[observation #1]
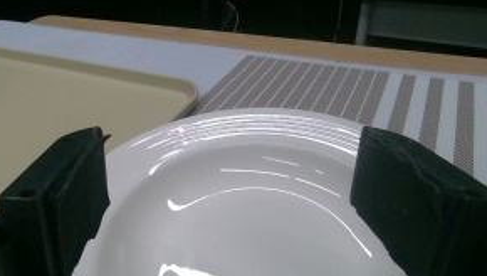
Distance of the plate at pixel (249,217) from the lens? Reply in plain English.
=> It's about 8.5 inches away.
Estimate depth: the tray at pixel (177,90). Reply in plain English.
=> Roughly 13.8 inches.
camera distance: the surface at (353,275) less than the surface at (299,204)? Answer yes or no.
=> Yes
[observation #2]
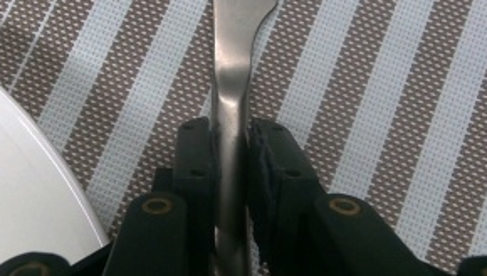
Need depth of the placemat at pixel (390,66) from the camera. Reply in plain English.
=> About 4.7 inches.
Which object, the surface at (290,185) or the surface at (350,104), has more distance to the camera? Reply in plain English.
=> The surface at (350,104), I'd say.
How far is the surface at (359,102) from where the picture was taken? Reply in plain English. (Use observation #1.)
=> About 12.9 inches from the camera.
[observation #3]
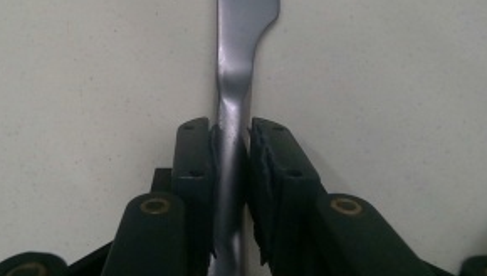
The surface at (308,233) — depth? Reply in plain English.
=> Looks like 3.0 inches.
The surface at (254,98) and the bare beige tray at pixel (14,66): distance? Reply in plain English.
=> Roughly 3.2 inches in a straight line.
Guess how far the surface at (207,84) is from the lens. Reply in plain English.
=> Maybe 4.5 inches.
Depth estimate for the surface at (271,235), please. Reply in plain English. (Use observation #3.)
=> Roughly 3.1 inches from the viewpoint.
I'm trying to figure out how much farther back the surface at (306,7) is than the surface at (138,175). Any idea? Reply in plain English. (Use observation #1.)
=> That's about 56.2 inches.
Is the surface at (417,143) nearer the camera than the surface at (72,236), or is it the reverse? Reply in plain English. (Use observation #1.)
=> The surface at (72,236), it seems.
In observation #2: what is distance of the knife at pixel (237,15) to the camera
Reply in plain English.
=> About 4.5 inches.
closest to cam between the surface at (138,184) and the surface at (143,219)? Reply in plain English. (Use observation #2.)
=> Going with the surface at (143,219).
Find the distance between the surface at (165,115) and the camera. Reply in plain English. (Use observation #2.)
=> Around 4.3 inches.
